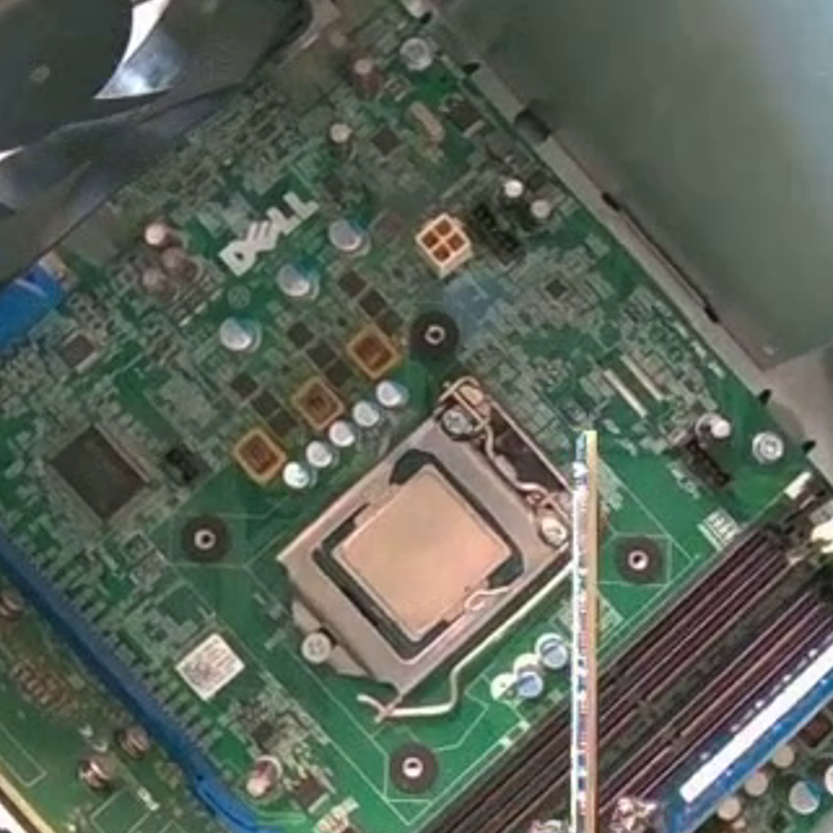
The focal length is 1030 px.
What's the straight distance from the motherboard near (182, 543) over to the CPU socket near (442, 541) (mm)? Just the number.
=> 63
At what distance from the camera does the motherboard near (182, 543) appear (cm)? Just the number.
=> 24.9
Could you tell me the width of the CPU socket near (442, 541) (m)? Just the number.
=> 0.048
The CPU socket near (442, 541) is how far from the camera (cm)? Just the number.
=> 24.8
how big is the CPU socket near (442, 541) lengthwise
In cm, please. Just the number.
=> 6.7
